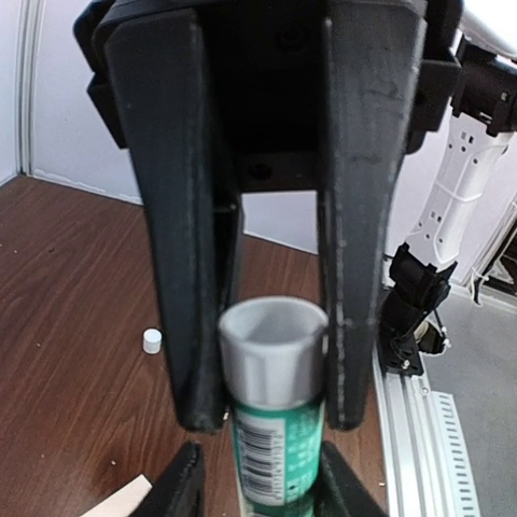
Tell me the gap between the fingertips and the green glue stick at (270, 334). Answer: Looks like 0.056 meters.
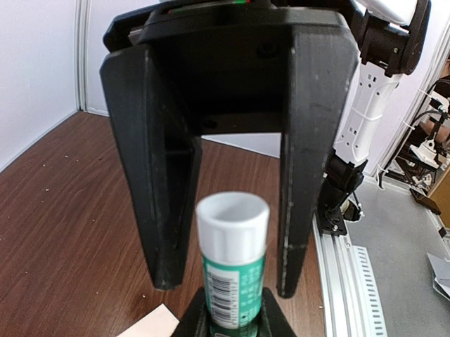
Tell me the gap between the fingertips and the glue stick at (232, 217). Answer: Looks like 0.057 meters.
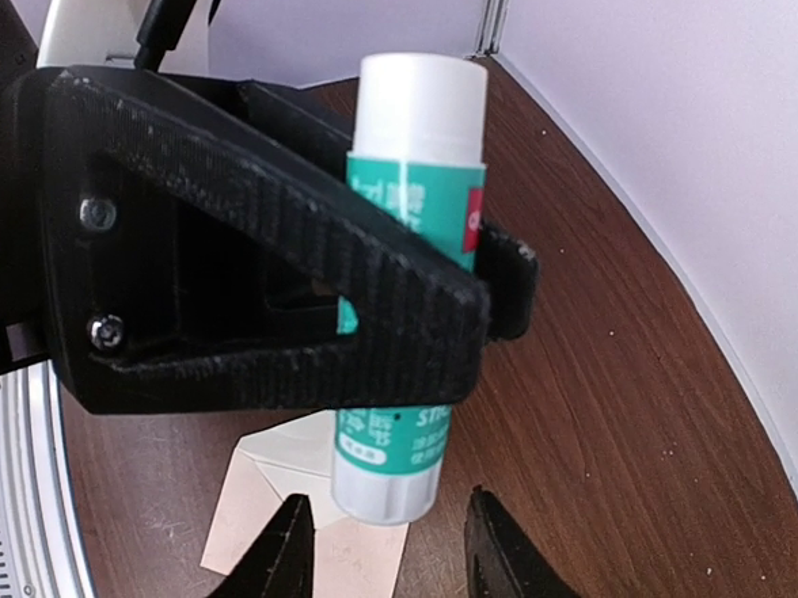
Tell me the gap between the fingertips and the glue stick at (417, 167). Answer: Looks like 0.077 meters.
